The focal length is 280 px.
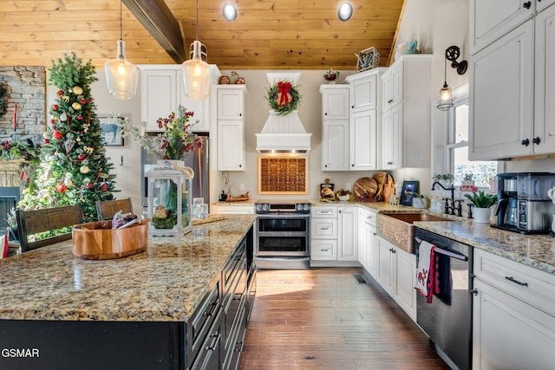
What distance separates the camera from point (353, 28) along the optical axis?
4152 millimetres

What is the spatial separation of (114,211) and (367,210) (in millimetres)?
2740

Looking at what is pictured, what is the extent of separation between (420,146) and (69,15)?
16.3 ft

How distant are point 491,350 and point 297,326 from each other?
1.38 metres

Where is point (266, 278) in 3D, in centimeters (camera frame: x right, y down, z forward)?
(-14, 118, 358)

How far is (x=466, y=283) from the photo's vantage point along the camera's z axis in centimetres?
162

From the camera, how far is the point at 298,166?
464cm

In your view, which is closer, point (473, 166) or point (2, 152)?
point (473, 166)

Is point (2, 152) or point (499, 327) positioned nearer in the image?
point (499, 327)

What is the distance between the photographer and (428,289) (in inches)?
75.5

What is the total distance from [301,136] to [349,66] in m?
1.59

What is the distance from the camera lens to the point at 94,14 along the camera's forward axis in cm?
394

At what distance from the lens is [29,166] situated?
4465mm

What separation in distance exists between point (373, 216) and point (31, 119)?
5441 millimetres

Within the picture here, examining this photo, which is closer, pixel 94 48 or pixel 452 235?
pixel 452 235

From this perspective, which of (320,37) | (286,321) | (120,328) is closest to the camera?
(120,328)

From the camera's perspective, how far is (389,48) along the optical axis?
4410 mm

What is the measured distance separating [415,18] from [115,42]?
13.9 feet

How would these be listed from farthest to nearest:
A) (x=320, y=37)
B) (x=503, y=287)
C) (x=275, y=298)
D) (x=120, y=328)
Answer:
(x=320, y=37) > (x=275, y=298) > (x=503, y=287) > (x=120, y=328)

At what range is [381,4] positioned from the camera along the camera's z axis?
154 inches

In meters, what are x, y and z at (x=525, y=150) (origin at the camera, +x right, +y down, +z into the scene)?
(1.41, -0.20, 1.61)

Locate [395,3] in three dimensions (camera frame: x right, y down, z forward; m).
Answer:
(1.63, -2.49, 3.90)

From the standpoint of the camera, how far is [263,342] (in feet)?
7.18
